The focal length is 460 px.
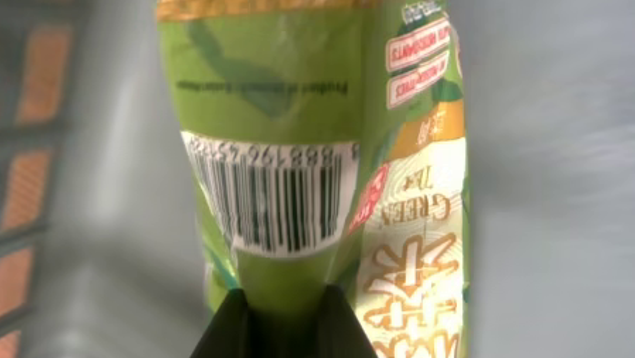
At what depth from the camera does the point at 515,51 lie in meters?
0.111

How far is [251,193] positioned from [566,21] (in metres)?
0.085

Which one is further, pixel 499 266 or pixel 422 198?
pixel 499 266

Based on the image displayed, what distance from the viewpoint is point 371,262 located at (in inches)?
3.88

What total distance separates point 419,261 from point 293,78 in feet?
0.189

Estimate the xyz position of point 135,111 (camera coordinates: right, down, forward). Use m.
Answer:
(-0.059, -0.022, 0.143)

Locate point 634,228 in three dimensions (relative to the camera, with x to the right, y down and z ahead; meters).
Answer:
(0.074, 0.011, 0.115)

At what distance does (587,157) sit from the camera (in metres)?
0.114

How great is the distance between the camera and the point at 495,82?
0.114 m

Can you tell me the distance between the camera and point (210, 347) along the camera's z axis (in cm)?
6.9

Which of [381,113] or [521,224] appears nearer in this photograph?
[381,113]

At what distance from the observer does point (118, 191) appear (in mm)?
153

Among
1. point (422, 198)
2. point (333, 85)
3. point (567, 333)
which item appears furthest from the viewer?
point (567, 333)

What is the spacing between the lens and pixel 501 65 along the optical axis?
0.113 meters

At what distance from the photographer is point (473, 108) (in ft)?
0.385

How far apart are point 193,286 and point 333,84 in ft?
0.373

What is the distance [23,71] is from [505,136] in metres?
0.125

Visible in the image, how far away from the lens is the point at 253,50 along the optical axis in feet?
0.201

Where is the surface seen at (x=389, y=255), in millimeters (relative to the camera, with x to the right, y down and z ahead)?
(15, 16, 100)

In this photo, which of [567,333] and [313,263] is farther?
[567,333]

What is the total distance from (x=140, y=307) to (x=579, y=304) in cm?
13.7

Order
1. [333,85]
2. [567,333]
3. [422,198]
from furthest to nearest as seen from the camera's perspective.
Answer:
1. [567,333]
2. [422,198]
3. [333,85]

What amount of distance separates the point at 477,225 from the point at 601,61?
4.8 centimetres
